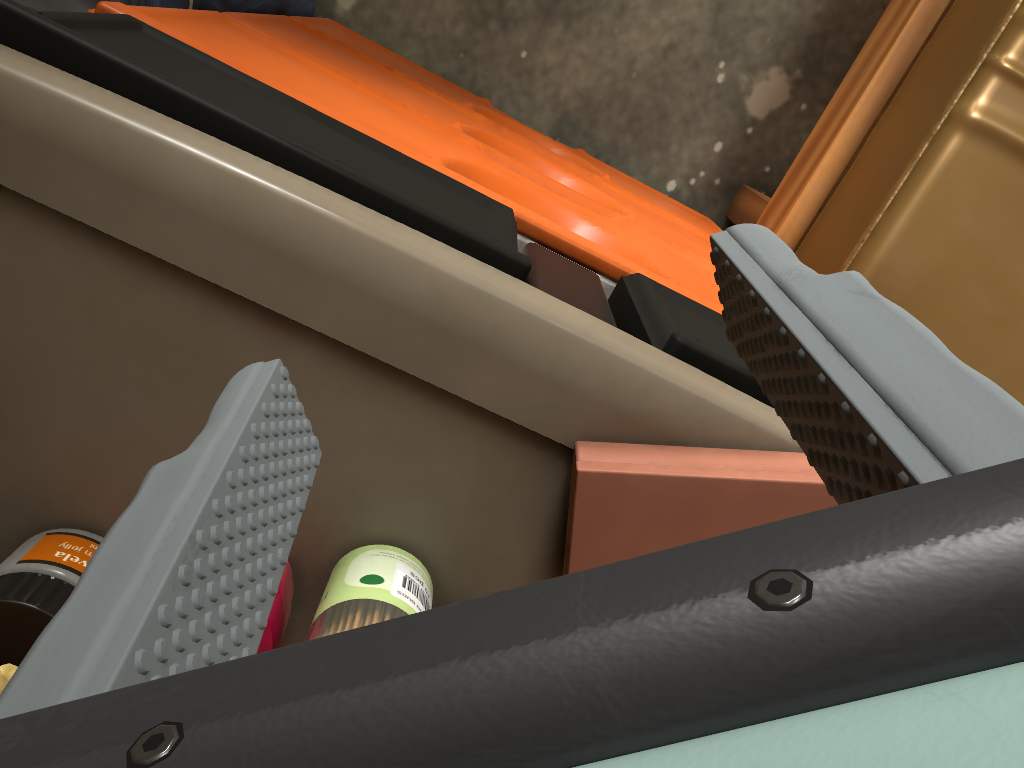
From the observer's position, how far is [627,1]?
1257 mm

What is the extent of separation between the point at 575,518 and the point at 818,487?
4.03 inches

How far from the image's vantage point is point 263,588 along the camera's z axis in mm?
145

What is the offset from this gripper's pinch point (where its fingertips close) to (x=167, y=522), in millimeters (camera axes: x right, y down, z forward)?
(-48, 27, -56)

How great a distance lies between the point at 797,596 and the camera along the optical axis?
6.6cm

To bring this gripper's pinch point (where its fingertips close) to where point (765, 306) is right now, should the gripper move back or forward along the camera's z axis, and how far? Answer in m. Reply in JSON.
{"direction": "back", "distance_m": 0.044}

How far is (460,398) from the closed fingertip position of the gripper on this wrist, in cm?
21.3

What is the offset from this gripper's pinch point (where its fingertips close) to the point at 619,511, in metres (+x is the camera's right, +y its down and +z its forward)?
(0.047, 0.061, 0.198)

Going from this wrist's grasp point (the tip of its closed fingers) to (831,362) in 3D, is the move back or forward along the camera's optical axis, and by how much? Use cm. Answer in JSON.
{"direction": "back", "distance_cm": 6.8}

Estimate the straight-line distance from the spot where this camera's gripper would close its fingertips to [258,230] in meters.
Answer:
0.216

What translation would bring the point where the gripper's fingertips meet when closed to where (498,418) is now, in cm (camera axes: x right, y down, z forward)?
(-0.5, 2.2, 21.5)

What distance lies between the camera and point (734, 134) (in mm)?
1323

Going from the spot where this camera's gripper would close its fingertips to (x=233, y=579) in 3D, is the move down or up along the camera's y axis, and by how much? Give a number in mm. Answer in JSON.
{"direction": "down", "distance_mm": 37}

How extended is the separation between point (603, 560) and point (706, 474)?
59 millimetres

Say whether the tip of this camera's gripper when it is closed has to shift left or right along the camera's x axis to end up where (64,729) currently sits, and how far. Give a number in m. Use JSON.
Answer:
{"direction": "left", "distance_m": 0.037}

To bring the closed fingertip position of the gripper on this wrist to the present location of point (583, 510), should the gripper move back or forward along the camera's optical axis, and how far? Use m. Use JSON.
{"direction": "forward", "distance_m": 0.198}

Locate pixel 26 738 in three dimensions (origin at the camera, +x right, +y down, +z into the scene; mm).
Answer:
(-42, 30, 77)

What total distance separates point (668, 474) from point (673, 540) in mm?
32

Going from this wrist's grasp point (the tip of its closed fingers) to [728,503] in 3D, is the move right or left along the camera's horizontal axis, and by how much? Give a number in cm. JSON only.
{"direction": "right", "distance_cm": 9.3}

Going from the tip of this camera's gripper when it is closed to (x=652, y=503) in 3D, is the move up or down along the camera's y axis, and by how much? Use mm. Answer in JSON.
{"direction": "down", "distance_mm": 58}
